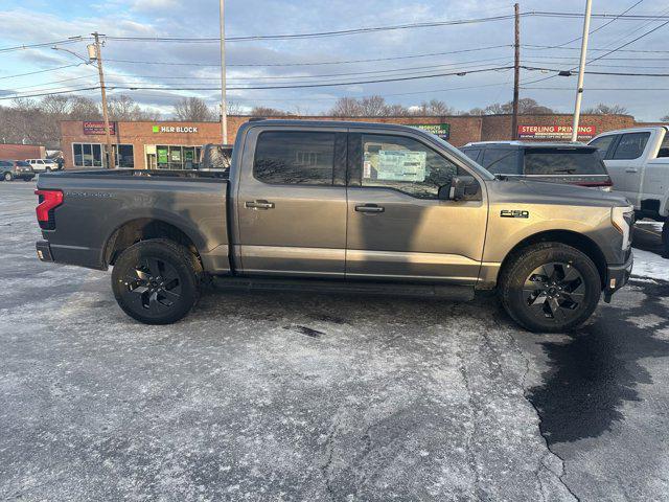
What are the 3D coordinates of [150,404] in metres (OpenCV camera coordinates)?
(-1.27, 1.05, 3.01)

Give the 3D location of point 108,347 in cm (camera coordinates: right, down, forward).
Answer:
(-203, 87, 391)

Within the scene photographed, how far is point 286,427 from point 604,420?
6.95ft

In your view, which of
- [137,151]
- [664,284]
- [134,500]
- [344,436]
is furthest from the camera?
[137,151]

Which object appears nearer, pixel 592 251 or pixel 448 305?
pixel 592 251

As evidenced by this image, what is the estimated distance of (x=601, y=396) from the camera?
127 inches

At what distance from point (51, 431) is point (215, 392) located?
3.31ft

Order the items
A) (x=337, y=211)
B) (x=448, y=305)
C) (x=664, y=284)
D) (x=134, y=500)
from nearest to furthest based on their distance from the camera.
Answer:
(x=134, y=500) → (x=337, y=211) → (x=448, y=305) → (x=664, y=284)

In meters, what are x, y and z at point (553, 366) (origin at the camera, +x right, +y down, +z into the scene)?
(1.85, 0.97, 3.68)

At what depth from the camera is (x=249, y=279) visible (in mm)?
4367

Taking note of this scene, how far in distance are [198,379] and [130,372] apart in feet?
1.88

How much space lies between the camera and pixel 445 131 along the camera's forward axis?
115 ft

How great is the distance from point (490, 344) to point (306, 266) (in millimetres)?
1883

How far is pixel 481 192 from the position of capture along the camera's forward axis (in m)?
4.04

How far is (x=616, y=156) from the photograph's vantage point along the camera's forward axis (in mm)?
8992

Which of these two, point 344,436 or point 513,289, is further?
point 513,289

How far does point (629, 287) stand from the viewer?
610 cm

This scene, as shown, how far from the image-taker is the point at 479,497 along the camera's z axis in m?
2.22

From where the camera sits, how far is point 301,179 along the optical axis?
4.20m

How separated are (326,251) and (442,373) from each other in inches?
60.0

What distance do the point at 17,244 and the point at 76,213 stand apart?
5582mm

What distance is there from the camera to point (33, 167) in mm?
44156

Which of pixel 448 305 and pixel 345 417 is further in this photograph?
pixel 448 305
